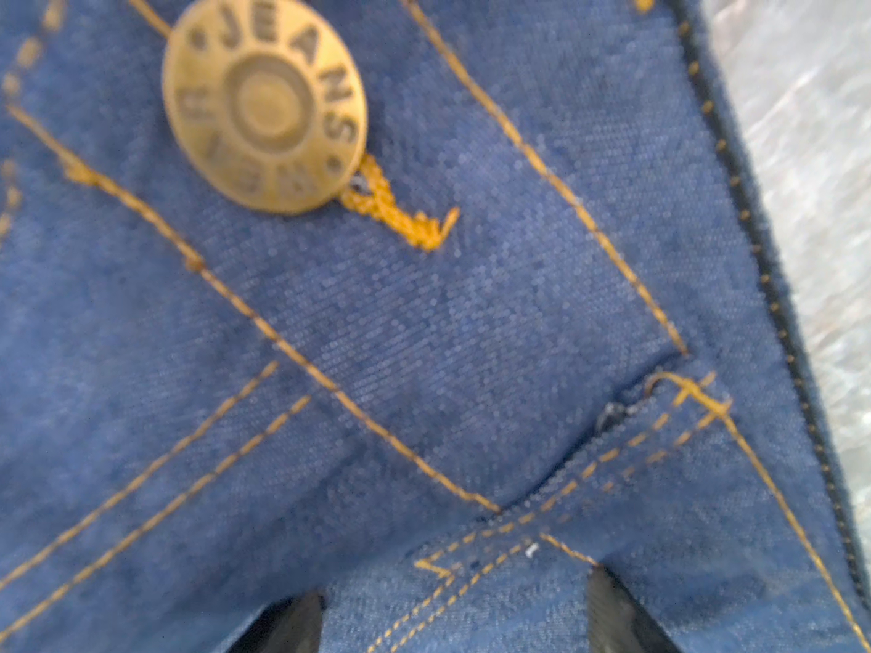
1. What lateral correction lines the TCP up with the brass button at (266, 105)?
2.3 centimeters to the left
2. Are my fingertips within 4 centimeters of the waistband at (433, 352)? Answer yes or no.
No
